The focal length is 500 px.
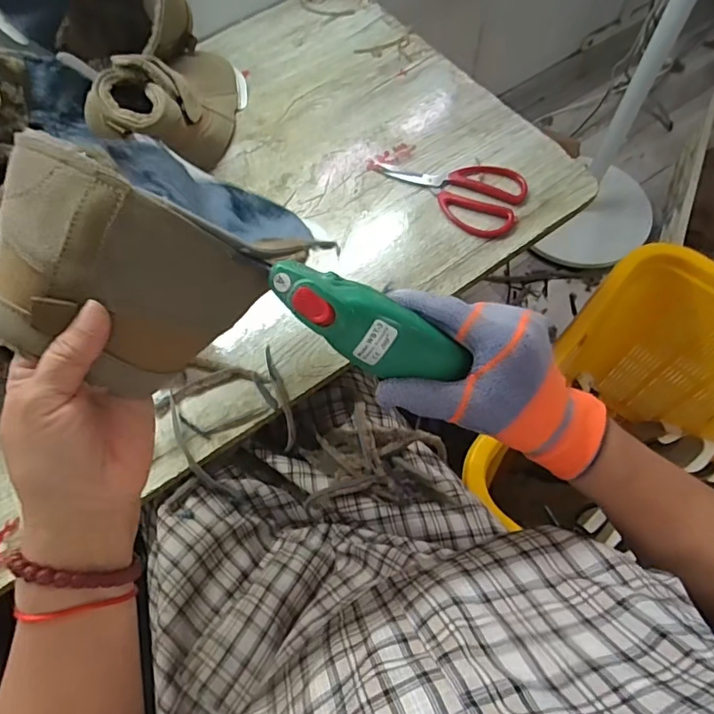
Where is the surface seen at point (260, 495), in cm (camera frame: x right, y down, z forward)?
(-10.2, 14.6, 53.1)

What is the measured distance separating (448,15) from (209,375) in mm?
1061

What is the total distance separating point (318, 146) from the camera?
701mm

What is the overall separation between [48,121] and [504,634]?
78.0 cm

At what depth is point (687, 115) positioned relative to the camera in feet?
4.82

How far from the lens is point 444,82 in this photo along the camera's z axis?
74.6 cm

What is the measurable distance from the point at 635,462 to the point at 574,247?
102.6 cm

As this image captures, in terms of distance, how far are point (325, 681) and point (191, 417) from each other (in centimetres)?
32.0

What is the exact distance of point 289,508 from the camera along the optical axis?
21.37 inches

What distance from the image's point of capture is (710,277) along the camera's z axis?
28.82 inches

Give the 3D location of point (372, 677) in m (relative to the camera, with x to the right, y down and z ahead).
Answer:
(0.007, 0.151, 0.237)

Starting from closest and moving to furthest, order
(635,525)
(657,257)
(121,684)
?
(121,684) → (635,525) → (657,257)

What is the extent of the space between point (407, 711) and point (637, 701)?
9.7 centimetres

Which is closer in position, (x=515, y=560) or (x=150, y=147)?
(x=515, y=560)

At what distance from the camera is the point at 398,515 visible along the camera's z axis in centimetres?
49.2

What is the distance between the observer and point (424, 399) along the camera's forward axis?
29.2cm

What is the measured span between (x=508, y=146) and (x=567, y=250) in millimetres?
633

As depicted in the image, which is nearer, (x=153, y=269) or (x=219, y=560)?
(x=153, y=269)

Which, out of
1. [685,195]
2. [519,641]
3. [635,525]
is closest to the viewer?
[519,641]

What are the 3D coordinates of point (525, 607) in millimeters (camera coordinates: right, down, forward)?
(92, 137, 276)

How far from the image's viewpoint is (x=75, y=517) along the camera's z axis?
10.05 inches

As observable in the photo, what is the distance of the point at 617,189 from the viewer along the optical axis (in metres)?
1.22

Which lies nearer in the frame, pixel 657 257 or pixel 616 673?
pixel 616 673
